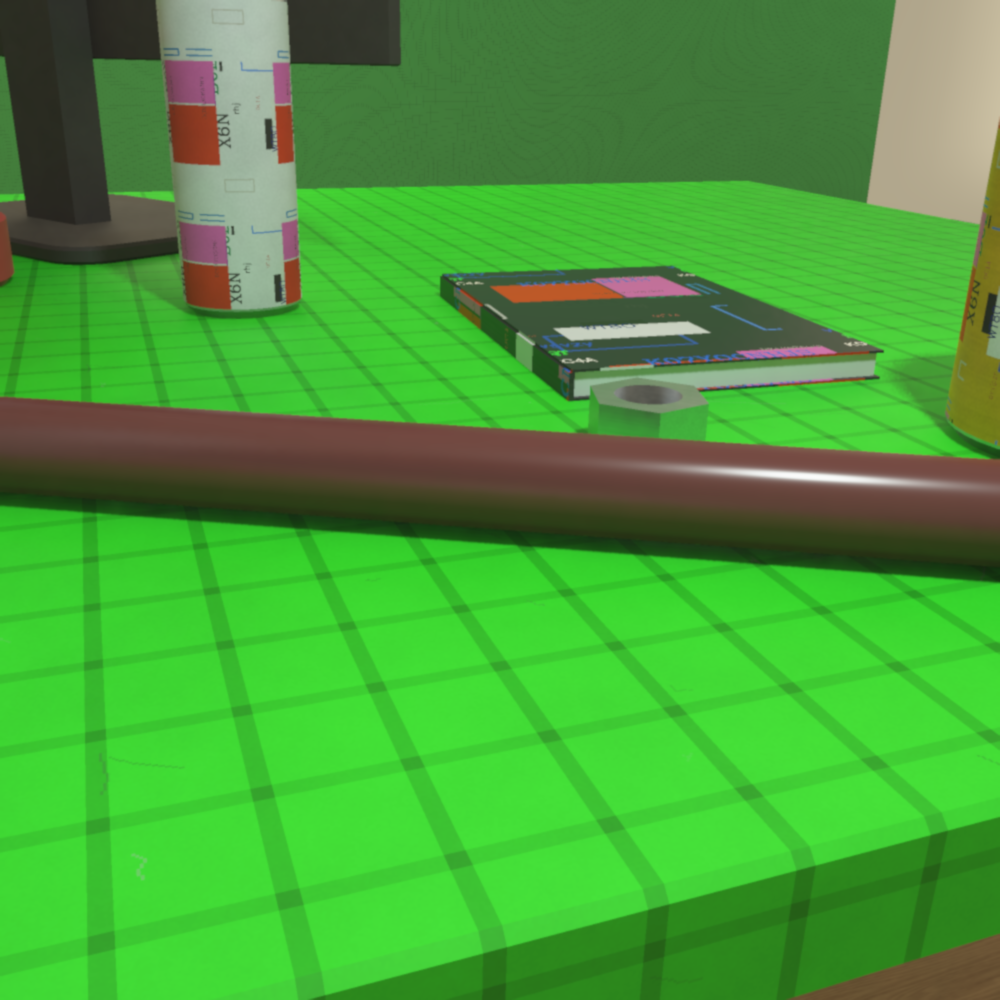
Query: From where this photo was taken, how far away is the nut located at (648, 417)? (Unit: m) Roughly is fine.
Result: Approximately 0.30 m.
Query: Which is nearer in depth, the book located at (650, 330) or the point at (247, 495)?
Result: The point at (247, 495).
Query: Give the depth of the point at (875, 440) relative to the camera. (Unit: m) Roughly is fine.
Result: Approximately 0.34 m.
